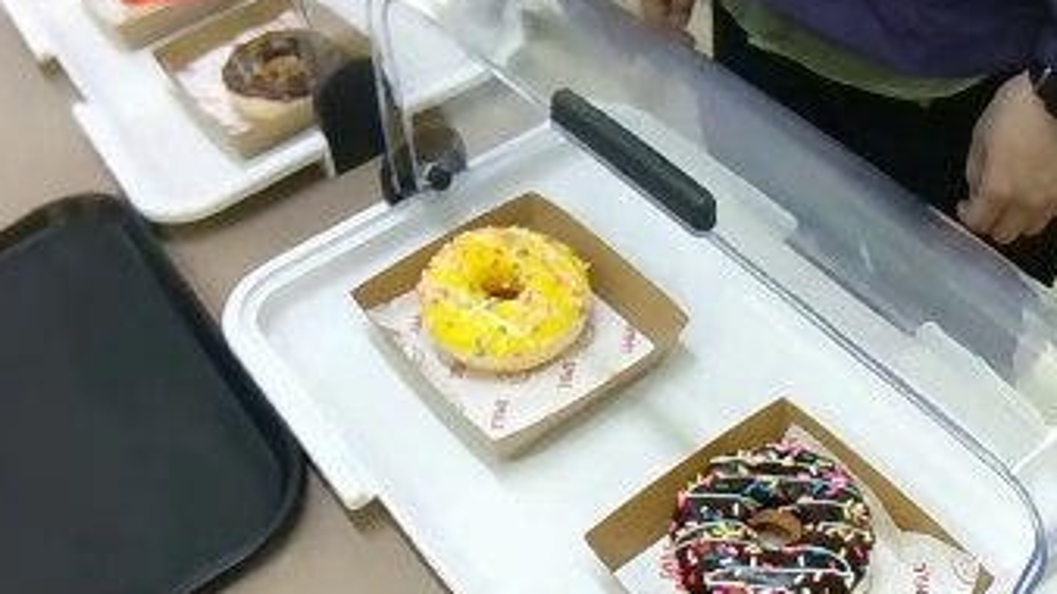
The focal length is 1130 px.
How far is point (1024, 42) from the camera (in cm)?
73.0
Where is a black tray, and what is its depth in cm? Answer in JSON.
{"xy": [51, 454], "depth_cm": 59.5}
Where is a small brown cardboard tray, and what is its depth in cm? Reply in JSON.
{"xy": [501, 414], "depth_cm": 58.5}
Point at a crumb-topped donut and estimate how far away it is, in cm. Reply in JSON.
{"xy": [773, 523], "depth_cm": 49.7}
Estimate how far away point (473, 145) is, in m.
0.750
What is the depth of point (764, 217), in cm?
43.2
